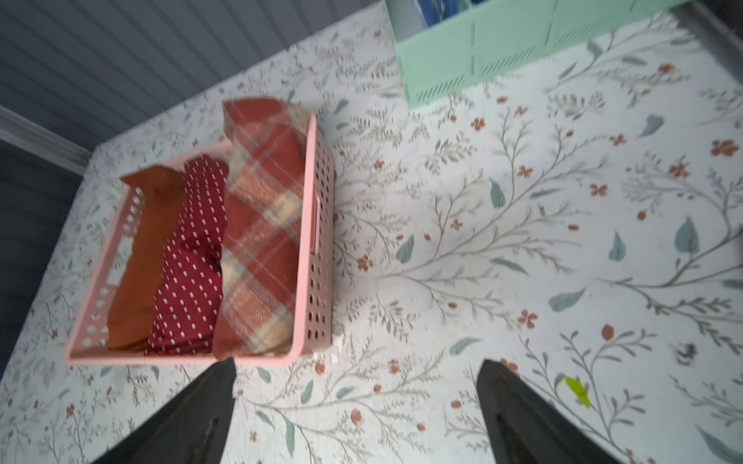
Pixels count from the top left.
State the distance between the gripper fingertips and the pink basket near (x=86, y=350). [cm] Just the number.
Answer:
44.7
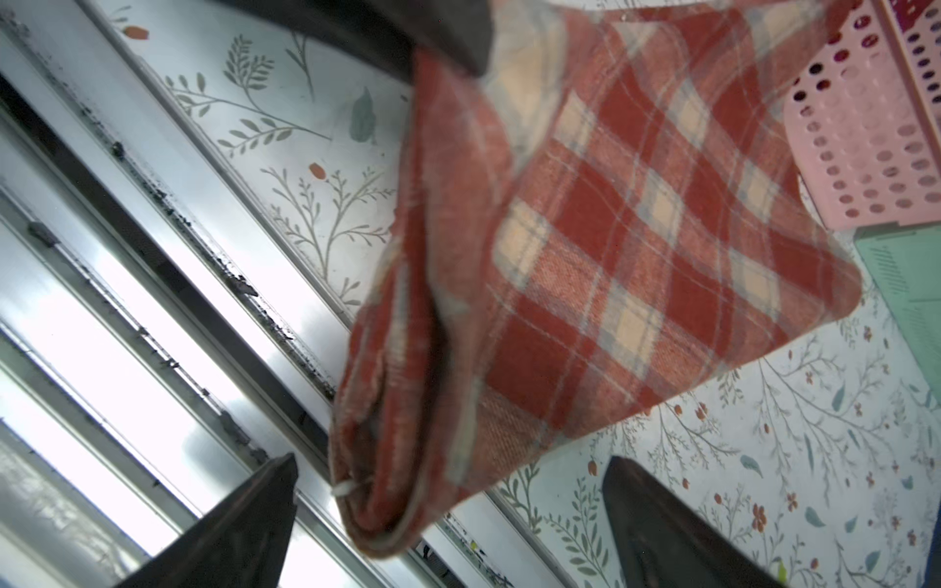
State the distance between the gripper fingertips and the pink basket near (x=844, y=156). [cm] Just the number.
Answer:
44.2
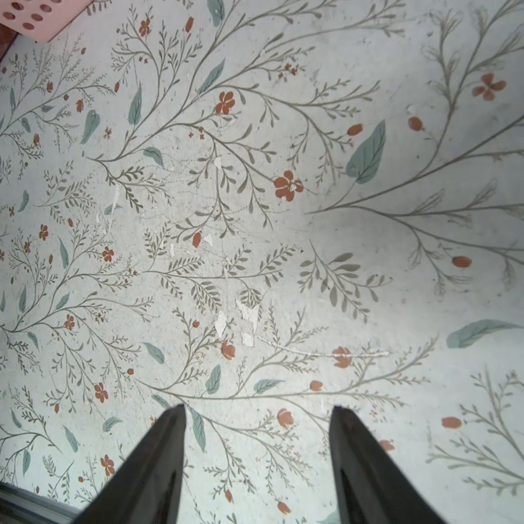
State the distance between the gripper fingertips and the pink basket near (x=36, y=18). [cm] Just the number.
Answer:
37.5
